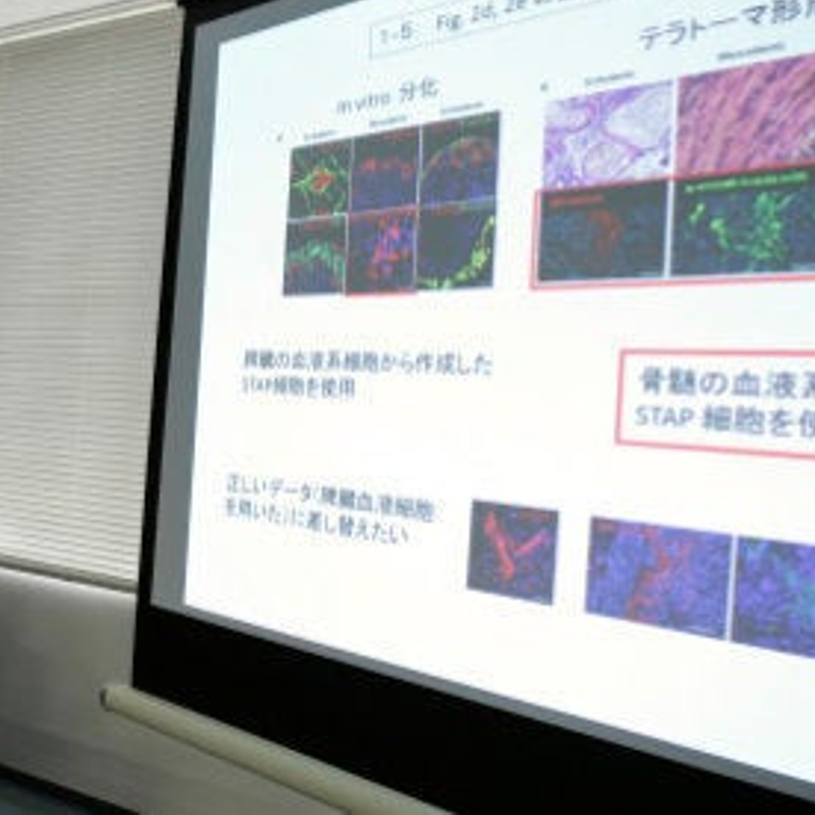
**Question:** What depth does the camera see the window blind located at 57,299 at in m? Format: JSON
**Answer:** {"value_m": 4.03}

